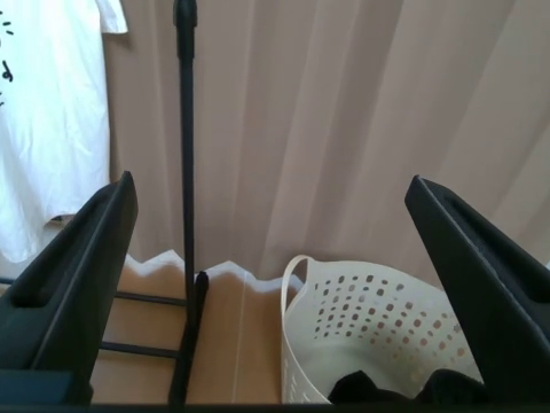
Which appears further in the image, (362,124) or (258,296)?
(258,296)

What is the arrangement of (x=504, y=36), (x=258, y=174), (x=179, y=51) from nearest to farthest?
(x=179, y=51)
(x=504, y=36)
(x=258, y=174)

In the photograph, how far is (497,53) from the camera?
728 mm

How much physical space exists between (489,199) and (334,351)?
1.767 feet

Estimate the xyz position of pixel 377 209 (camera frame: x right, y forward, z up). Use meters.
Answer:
(0.255, 0.955, -0.007)

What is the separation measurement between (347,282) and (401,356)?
24.4 cm

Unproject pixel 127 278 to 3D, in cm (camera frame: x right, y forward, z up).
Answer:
(-44.5, 109.1, -21.6)

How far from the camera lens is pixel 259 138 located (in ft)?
2.829

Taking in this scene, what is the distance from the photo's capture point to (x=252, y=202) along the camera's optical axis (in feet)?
3.195

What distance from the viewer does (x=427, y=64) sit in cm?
73.7

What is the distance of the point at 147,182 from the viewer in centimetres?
95.6

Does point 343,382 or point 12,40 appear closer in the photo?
point 12,40

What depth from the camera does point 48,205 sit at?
79.2cm

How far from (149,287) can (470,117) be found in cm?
93.1

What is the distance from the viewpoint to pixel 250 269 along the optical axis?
111.2cm

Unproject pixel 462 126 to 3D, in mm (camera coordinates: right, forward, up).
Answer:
(395, 816, 169)

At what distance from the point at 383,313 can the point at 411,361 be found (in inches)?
5.11

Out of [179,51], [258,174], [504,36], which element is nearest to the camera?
[179,51]

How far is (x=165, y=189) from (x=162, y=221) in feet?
0.381

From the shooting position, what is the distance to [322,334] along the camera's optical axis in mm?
934

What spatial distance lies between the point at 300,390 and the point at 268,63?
62.8cm

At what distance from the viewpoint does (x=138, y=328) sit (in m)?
0.968

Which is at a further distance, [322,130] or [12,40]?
[322,130]
